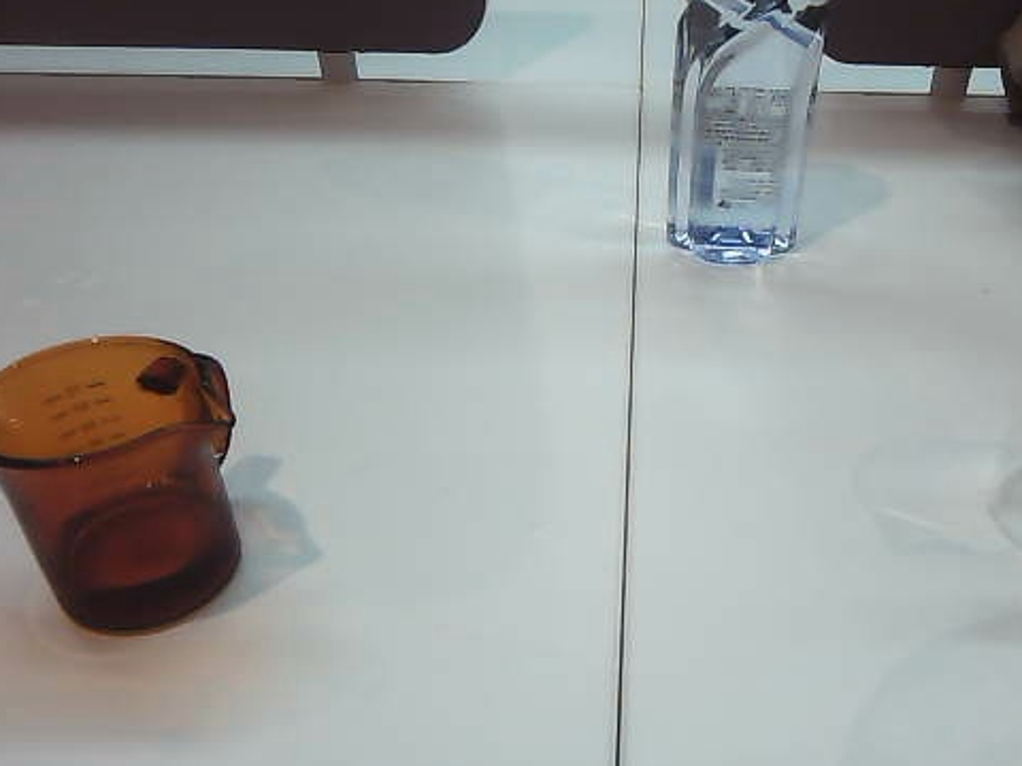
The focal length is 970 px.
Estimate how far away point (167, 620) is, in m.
0.267
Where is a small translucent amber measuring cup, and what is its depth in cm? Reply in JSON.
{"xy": [107, 475], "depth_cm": 23.3}
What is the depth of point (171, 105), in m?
0.603
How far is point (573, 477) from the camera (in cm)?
32.3
